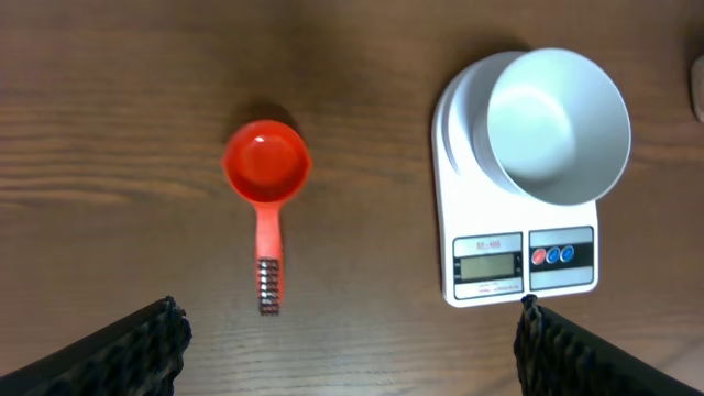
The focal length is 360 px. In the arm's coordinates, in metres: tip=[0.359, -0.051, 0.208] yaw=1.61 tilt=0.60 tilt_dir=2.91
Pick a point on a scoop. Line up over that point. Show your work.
Scoop: pixel (267, 163)
Spot straight below the gripper: (309, 267)
Gap right in the image ≈ -0.036 m
Gap up in the image ≈ 0.084 m
Image right, in the arm's axes = (cos(yaw), sin(yaw)) = (cos(1.61), sin(1.61)) = (-0.039, 0.999)
Image up, in the arm's axes = (-sin(yaw), cos(yaw)) = (-0.999, -0.039)
Move = gap right × image right + gap up × image up = -0.036 × (-0.039, 0.999) + 0.084 × (-0.999, -0.039) = (-0.083, -0.039) m
Goal = tip + move = (0.359, -0.051) + (-0.083, -0.039) = (0.276, -0.090) m
Length of the move = √((-0.083)² + (-0.039)²) = 0.092 m
Already lined up (within 0.02 m)? 0.092 ≥ 0.02, so no
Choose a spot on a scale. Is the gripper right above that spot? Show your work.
Scale: pixel (519, 242)
Spot straight below the gripper: (309, 267)
Gap right in the image ≈ 0.184 m
Gap up in the image ≈ 0.022 m
Image right, in the arm's axes = (cos(yaw), sin(yaw)) = (cos(1.61), sin(1.61)) = (-0.039, 0.999)
Image up, in the arm's axes = (-sin(yaw), cos(yaw)) = (-0.999, -0.039)
Move = gap right × image right + gap up × image up = 0.184 × (-0.039, 0.999) + 0.022 × (-0.999, -0.039) = (-0.029, 0.183) m
Goal = tip + move = (0.359, -0.051) + (-0.029, 0.183) = (0.330, 0.132) m
Length of the move = √((-0.029)² + 0.183²) = 0.185 m
Lined up (within 0.02 m)? 0.185 ≥ 0.02, so no
